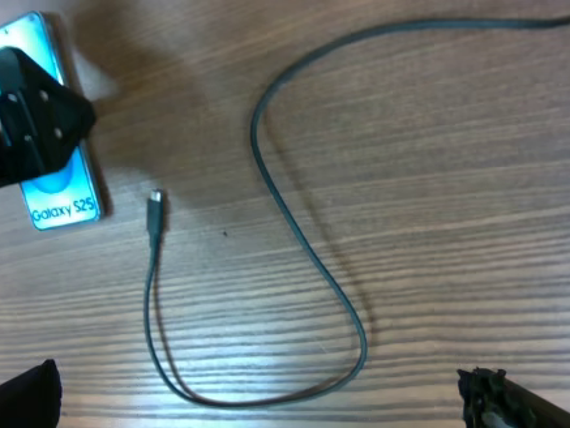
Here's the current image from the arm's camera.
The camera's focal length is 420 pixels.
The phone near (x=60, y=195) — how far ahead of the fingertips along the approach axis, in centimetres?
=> 22.0 cm or so.
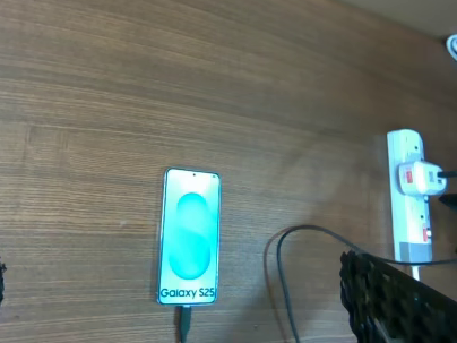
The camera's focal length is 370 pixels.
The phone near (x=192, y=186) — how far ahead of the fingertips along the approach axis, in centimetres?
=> 28.4 cm or so.
